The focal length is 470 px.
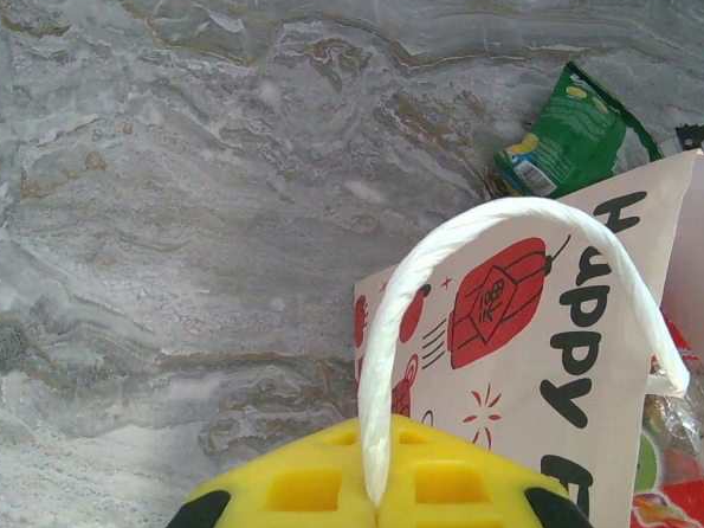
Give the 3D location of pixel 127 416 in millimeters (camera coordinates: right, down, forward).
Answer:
(-150, 102, 312)

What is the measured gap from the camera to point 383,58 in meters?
0.408

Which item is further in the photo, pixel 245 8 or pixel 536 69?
pixel 536 69

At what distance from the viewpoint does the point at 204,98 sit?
36.6cm

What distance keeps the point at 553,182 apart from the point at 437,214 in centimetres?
9.7

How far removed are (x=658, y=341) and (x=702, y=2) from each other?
24.19 inches

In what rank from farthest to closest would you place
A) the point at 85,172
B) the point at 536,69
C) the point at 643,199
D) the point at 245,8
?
the point at 536,69 → the point at 245,8 → the point at 85,172 → the point at 643,199

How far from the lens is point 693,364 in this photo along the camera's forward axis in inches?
8.30

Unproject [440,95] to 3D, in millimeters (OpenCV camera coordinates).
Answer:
(79, -151, 413)

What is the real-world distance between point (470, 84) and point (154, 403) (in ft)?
1.212

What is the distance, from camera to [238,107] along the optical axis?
37.1 centimetres

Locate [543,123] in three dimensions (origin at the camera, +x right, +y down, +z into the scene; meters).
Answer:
(0.169, -0.124, 0.403)

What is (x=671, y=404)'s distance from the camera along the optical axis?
20.0 centimetres

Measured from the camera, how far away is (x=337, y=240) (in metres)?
0.366

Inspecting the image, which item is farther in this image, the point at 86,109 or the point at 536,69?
the point at 536,69

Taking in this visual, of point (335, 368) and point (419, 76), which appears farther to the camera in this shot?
point (419, 76)

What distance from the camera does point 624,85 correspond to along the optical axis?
46.1cm

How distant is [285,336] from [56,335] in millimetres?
152

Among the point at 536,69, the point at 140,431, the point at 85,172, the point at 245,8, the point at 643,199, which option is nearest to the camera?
the point at 643,199

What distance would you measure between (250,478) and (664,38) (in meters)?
0.612

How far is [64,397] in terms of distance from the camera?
1.008ft

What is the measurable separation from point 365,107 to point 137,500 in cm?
33.7

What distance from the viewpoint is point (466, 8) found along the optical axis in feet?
1.435
